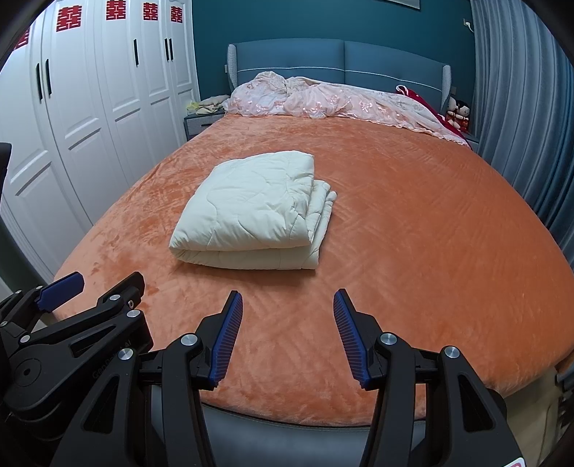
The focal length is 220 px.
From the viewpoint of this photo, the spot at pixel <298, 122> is 119.5 cm away.
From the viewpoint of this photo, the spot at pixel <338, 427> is 21.7 cm away.
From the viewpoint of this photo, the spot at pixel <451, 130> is 119.3 cm away.
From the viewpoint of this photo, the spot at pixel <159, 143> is 153.7 cm away.
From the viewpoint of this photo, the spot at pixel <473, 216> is 51.7 cm away.
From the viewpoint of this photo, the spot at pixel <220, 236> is 33.9 cm away.
